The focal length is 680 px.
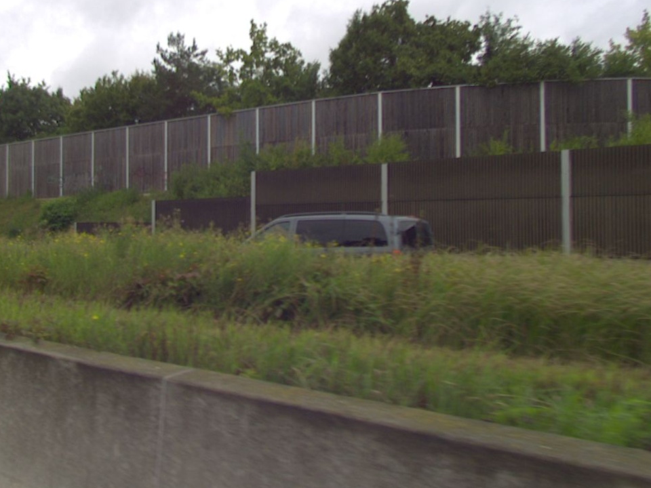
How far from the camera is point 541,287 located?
361cm

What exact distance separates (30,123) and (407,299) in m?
61.8

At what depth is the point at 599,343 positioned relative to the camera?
3.39m

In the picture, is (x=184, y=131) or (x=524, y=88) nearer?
(x=524, y=88)

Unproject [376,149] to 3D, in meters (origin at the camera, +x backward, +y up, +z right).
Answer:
(-34.92, 4.66, 2.45)

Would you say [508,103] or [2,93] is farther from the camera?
[2,93]

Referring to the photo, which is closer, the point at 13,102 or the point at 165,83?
the point at 165,83

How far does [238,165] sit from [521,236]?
2934cm

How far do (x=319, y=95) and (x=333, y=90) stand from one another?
3140mm

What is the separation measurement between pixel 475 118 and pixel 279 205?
13892 millimetres

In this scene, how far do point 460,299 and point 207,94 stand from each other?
46.8 metres

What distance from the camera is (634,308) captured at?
332 centimetres

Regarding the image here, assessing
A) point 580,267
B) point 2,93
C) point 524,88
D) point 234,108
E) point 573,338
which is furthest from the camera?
point 2,93

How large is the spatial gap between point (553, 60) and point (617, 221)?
54.7 ft

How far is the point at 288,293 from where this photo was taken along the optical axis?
4.26 meters

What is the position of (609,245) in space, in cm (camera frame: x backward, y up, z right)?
(-465, 0, 176)

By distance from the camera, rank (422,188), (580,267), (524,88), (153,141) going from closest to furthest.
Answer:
(580,267)
(422,188)
(524,88)
(153,141)

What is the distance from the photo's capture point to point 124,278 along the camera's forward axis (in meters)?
5.20

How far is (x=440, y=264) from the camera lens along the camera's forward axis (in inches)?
188

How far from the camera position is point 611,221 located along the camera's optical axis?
838 inches

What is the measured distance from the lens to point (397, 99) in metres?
37.3

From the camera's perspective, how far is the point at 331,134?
38.8m

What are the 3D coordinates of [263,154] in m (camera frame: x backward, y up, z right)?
(-37.75, 4.88, -3.52)
